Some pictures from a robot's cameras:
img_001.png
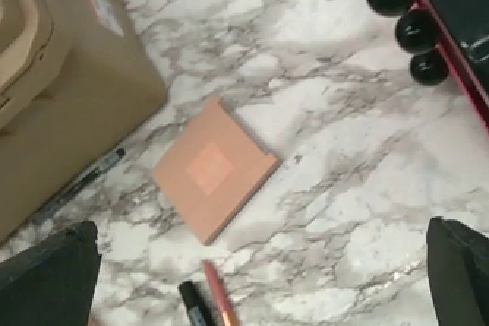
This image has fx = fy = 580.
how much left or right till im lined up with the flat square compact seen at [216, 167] 2.3 inches to the left
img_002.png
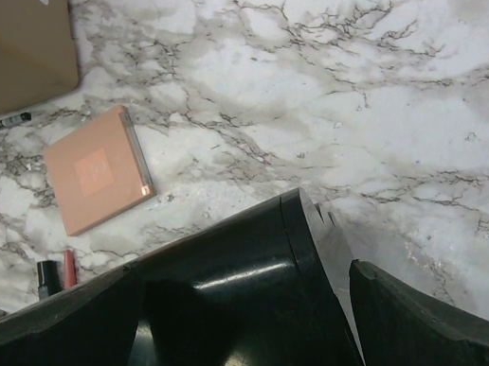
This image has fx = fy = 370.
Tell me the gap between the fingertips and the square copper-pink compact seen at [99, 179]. 10.9 inches
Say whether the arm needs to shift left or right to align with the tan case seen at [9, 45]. left
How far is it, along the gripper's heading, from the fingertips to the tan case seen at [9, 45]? 9.2 inches
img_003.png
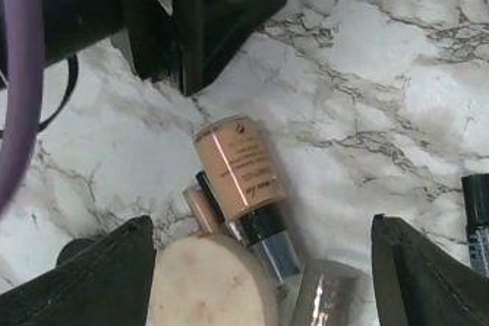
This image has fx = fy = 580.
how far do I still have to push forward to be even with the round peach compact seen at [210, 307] 2.6 inches
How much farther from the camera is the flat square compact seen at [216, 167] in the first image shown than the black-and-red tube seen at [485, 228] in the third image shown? 10.0 inches
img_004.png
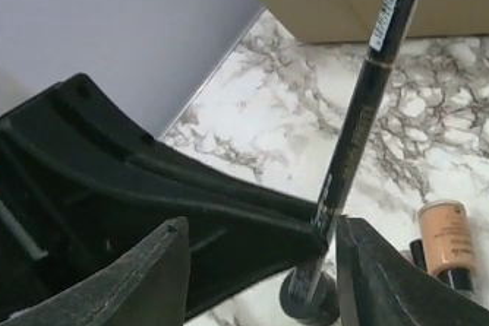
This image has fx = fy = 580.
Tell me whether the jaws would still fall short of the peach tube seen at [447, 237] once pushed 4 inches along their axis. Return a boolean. true
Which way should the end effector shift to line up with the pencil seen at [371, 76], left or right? right
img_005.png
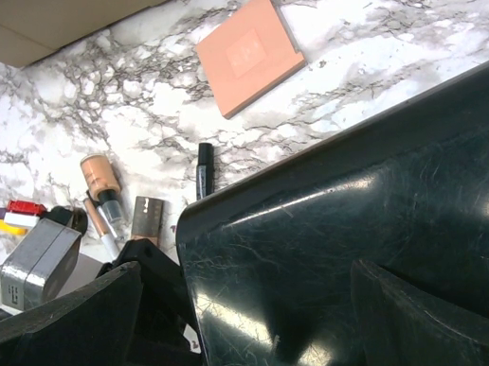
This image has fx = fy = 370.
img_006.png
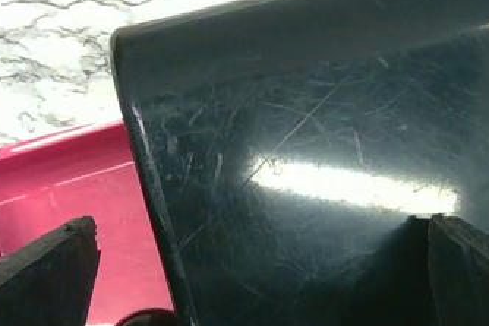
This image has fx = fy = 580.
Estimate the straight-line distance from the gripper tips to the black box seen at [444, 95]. 2.3 inches
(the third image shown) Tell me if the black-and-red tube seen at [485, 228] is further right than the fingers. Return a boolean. true
